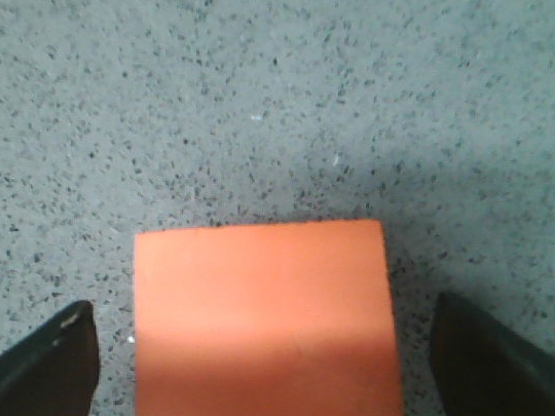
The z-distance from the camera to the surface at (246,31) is eight inches.
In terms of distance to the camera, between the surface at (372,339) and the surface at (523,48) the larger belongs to the surface at (523,48).
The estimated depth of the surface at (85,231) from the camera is seven inches.
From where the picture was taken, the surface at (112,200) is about seven inches away.
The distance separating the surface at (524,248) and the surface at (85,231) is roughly six inches.
